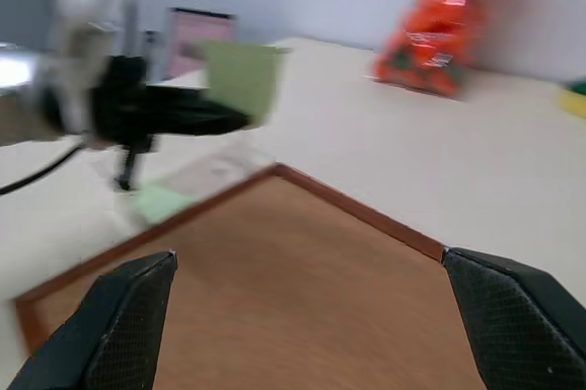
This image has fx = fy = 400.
* **the green note seen at (242, 72) grasp width:** 48 millimetres
